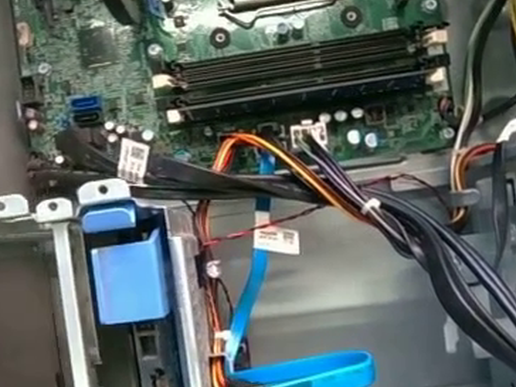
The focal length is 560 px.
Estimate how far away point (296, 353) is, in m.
0.34
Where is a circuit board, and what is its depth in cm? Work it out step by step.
Pixel: (75, 50)
Edges: (17, 34), (382, 34)
Span in the image = 382 - 17 = 365 px
Real span ~ 20.8 cm
Depth = focal length * real span / span in the image = 560 * 20.8 / 365 = 31.9 cm
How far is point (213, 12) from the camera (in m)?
0.32
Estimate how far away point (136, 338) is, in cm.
19.2
